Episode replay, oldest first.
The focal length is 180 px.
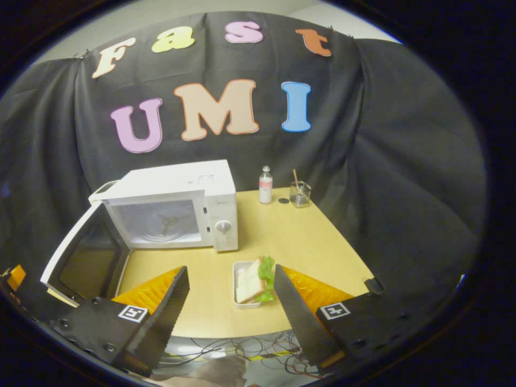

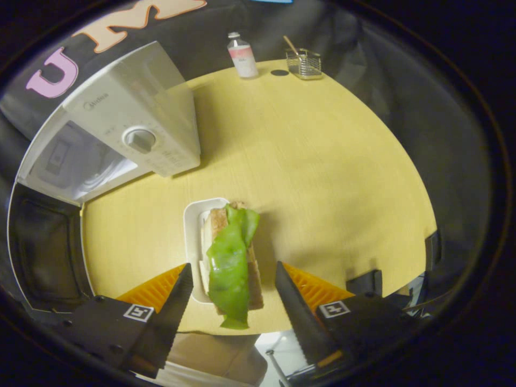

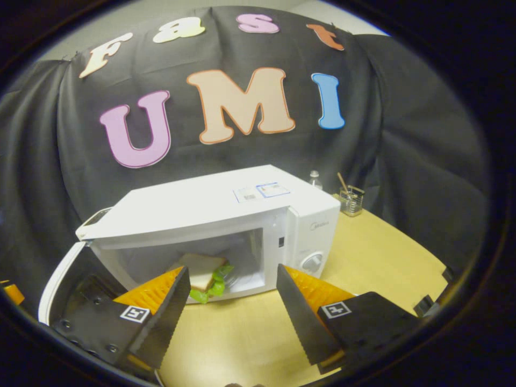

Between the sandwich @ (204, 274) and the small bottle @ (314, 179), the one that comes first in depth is the sandwich.
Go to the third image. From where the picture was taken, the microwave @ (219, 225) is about 22.3 centimeters away.
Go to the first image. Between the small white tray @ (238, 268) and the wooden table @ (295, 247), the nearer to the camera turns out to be the small white tray.
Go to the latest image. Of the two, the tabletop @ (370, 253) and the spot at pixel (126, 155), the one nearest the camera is the tabletop @ (370, 253).
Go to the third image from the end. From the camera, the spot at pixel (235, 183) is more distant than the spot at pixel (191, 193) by 46.8 centimeters.
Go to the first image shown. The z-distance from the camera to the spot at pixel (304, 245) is 57.3 centimeters.
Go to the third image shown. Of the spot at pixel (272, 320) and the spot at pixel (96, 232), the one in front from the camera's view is the spot at pixel (96, 232).
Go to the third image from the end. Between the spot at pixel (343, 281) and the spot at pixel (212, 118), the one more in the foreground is the spot at pixel (343, 281).
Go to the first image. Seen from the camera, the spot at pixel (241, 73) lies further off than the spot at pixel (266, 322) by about 29.7 centimeters.
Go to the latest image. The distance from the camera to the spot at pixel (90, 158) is 41.9 centimeters.
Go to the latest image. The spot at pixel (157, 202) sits 29.3 centimeters from the camera.
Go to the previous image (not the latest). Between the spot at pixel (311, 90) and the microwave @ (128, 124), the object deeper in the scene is the spot at pixel (311, 90).
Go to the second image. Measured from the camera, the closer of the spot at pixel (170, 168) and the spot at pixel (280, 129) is the spot at pixel (170, 168).
